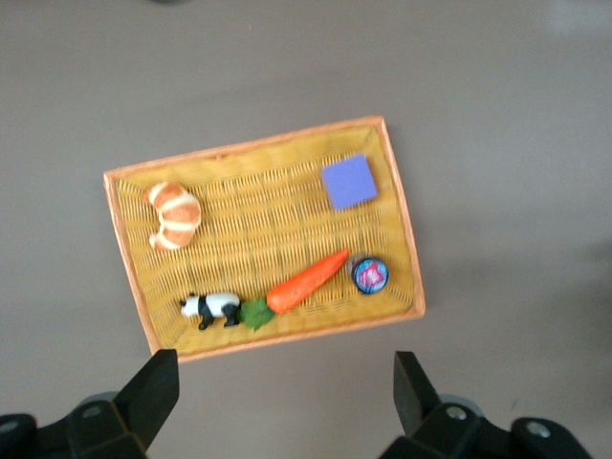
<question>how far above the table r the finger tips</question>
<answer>411 millimetres.</answer>
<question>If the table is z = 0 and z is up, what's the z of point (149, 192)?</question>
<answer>37 millimetres.</answer>
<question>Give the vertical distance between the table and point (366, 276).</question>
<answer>87 millimetres.</answer>
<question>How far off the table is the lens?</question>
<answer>572 millimetres.</answer>
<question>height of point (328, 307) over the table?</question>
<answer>19 millimetres.</answer>
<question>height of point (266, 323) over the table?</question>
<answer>34 millimetres.</answer>
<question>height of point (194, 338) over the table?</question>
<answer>32 millimetres.</answer>
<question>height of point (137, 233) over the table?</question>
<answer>40 millimetres.</answer>
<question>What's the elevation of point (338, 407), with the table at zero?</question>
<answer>0 millimetres.</answer>
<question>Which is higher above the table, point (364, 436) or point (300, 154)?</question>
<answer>Point (300, 154).</answer>
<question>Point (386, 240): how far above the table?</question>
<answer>20 millimetres.</answer>
